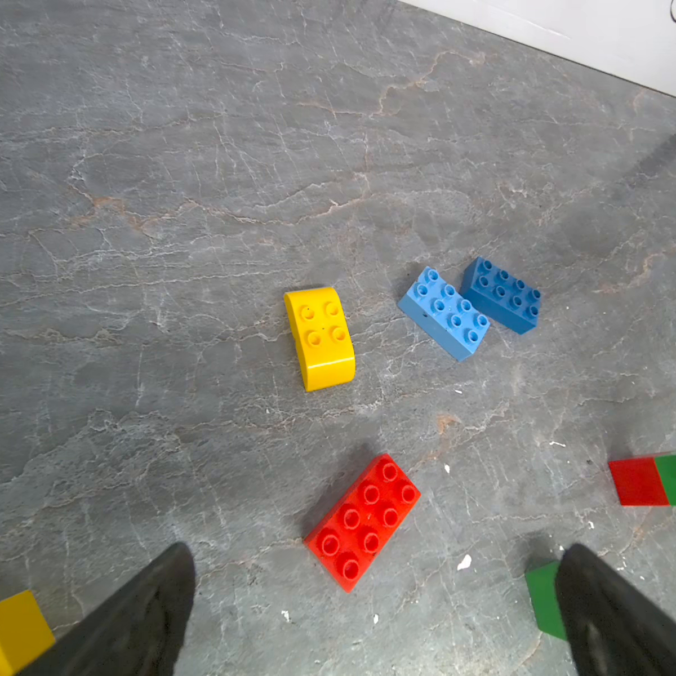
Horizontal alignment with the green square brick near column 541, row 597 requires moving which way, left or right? right
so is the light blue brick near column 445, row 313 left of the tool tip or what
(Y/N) N
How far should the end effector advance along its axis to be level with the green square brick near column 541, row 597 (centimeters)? 8.3 cm
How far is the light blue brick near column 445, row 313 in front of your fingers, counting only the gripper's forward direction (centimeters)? 19.2 cm
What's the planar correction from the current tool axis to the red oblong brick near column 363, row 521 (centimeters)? 0.8 cm to the left, then 8.8 cm down
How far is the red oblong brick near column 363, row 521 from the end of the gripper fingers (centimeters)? 12.1 cm
